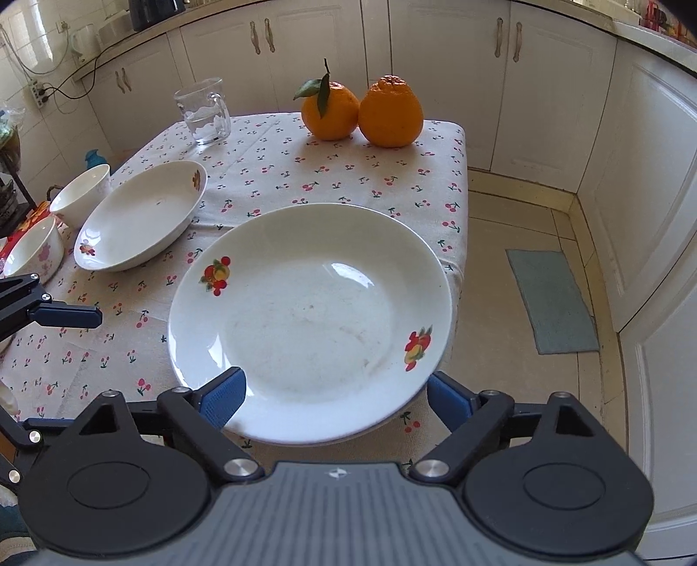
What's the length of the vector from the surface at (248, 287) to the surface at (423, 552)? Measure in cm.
Between the surface at (248, 287) and the surface at (423, 552), the distance is 22.1 cm.
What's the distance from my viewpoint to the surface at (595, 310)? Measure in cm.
Looking through the camera, the surface at (595, 310) is about 76.7 cm away.
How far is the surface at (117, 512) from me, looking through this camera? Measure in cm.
The surface at (117, 512) lies at roughly 3.7 cm from the camera.
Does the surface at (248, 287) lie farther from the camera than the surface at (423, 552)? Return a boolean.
true
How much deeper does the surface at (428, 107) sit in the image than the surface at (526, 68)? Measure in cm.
Depth-wise, the surface at (428, 107) exceeds the surface at (526, 68) by 25.3 cm.
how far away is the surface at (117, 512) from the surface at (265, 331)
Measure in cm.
The 3D distance between the surface at (265, 331) and the surface at (117, 512) comes to 17.8 cm.
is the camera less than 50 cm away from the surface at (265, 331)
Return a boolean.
true
